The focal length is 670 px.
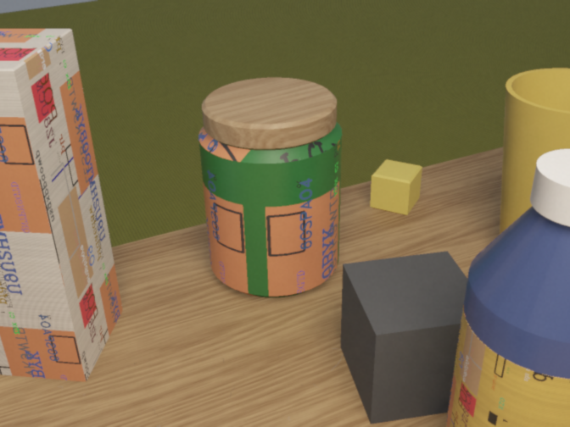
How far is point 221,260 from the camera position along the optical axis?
39.7cm

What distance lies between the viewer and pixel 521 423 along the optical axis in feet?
0.771

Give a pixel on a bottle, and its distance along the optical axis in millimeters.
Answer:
(554, 305), 214 millimeters

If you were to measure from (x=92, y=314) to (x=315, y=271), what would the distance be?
0.426 feet

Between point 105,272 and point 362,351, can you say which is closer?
point 362,351

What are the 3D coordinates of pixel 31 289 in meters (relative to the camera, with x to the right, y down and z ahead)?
(-0.120, 0.036, 0.315)

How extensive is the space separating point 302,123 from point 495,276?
15.0cm

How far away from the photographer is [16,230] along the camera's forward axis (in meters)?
0.298

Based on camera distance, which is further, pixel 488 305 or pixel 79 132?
pixel 79 132

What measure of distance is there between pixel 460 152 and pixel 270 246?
2062mm

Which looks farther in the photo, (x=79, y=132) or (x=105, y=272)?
(x=105, y=272)

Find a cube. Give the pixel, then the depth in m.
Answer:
[395,186], 0.473 m

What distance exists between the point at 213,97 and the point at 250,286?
111 mm

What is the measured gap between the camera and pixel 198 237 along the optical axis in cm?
46.2

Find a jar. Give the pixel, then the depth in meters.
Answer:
[271, 185], 0.356 meters

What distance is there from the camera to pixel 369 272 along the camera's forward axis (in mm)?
330

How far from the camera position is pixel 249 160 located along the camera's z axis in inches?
13.83

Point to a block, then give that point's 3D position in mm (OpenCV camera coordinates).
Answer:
(402, 333), at (51, 52, 292)

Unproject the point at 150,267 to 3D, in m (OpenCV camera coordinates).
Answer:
(-0.087, 0.035, 0.432)

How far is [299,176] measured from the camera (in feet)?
1.173

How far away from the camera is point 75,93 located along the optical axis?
315mm
